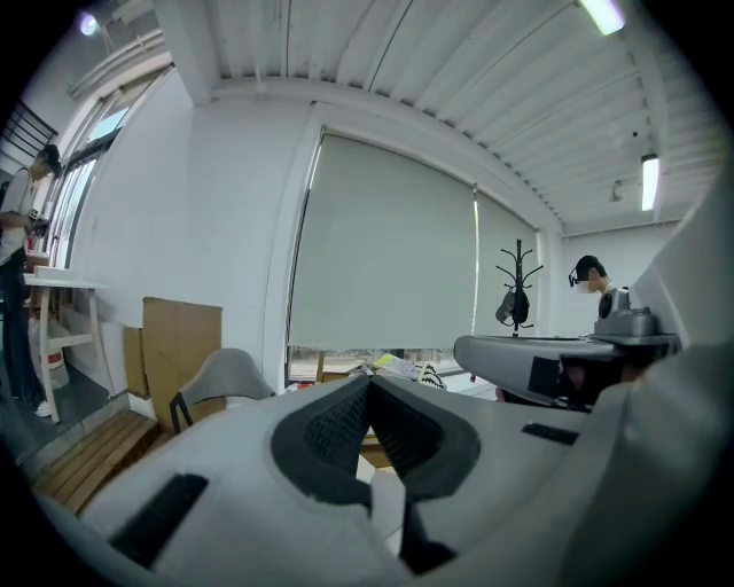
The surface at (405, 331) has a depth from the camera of 1416 mm.
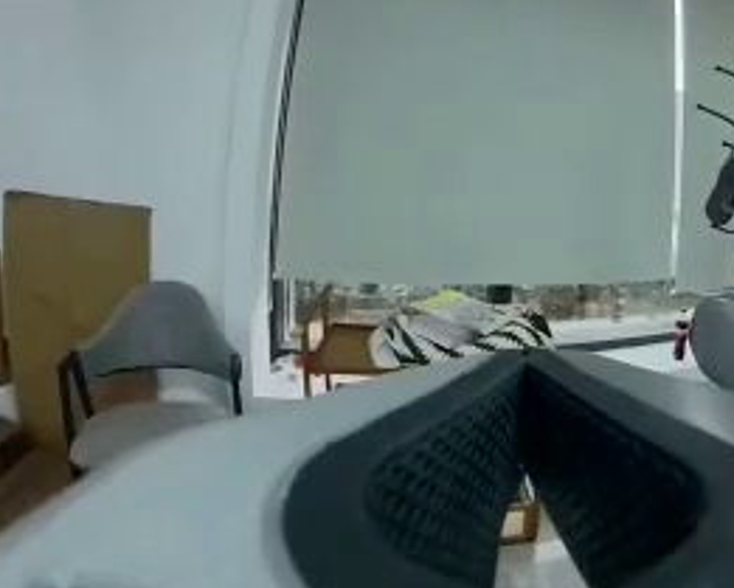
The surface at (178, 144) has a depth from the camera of 1444 mm.
